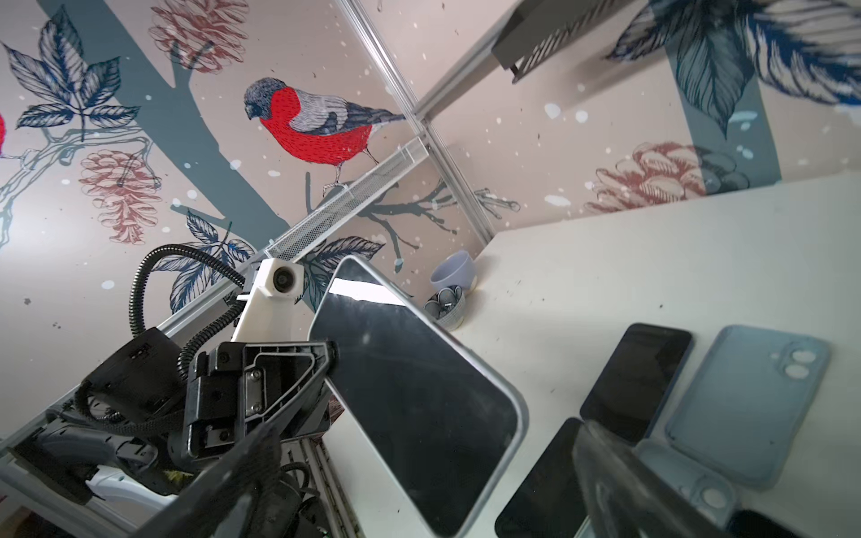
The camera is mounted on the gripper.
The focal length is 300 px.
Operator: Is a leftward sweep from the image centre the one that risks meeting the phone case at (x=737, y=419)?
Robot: No.
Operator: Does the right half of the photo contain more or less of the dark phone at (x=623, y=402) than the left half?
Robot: More.
